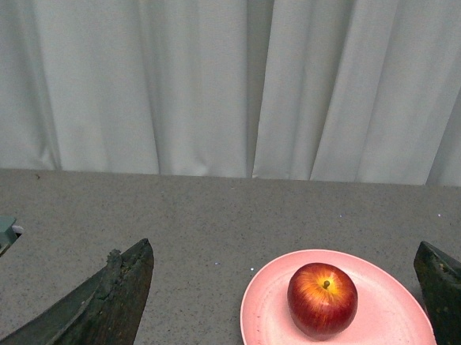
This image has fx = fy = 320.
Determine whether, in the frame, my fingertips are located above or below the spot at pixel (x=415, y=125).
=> below
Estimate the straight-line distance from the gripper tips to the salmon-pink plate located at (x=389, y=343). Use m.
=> 0.347
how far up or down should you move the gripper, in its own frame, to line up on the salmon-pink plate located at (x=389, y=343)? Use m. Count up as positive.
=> -0.272
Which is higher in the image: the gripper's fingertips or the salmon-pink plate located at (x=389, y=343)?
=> the gripper's fingertips
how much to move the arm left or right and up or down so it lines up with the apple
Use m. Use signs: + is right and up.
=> 0.066, -0.200
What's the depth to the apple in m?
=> 0.342
